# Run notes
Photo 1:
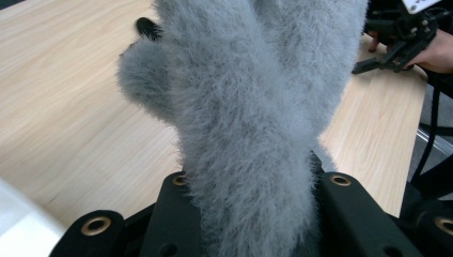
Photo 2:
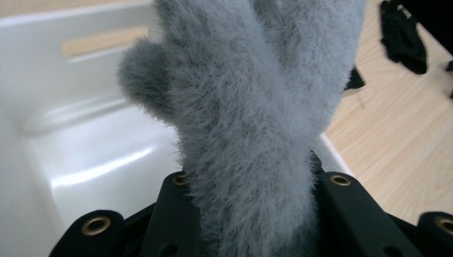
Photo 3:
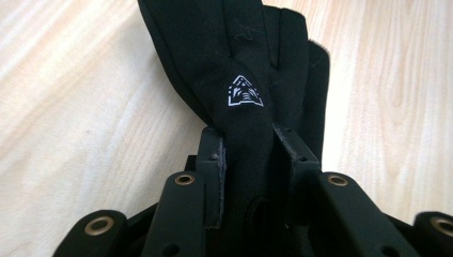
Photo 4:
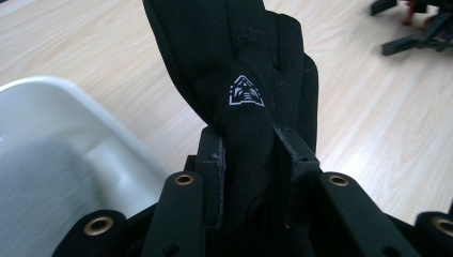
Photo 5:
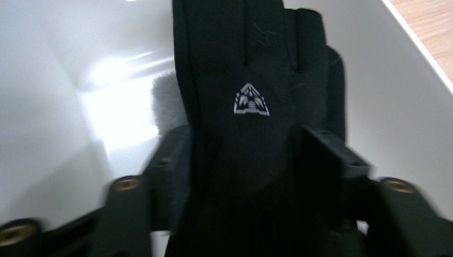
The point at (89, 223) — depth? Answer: 6.4 cm
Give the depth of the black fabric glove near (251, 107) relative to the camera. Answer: 11.3 cm
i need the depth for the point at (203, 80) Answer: 12.0 cm
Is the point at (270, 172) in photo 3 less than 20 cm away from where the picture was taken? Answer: yep
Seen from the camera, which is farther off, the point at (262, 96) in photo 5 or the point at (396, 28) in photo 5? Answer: the point at (396, 28) in photo 5
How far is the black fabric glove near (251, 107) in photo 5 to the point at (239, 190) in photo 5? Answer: 4.1 cm
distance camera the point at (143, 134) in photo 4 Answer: 26.5 cm
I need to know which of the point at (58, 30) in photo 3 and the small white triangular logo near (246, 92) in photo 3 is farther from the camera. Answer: the point at (58, 30) in photo 3
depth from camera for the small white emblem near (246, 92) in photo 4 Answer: 9.7 cm
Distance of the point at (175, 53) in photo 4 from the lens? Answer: 10.3 cm
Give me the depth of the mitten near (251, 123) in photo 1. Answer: 6.5 cm
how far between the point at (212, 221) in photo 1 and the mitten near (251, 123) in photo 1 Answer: 3.0 cm
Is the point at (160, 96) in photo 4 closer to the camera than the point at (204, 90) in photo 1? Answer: nope
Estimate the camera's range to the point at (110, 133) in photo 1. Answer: 27.4 cm
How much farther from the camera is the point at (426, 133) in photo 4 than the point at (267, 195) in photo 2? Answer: 25.7 cm
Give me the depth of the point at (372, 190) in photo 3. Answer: 14.0 cm
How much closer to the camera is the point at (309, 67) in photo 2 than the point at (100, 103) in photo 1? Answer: 21.0 cm
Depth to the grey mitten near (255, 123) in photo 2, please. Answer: 6.5 cm
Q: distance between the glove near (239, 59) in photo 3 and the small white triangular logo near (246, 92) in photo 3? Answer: 2.6 cm
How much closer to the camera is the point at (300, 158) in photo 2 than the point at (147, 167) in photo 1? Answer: 19.5 cm
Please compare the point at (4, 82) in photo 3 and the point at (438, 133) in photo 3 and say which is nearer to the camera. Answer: the point at (4, 82) in photo 3
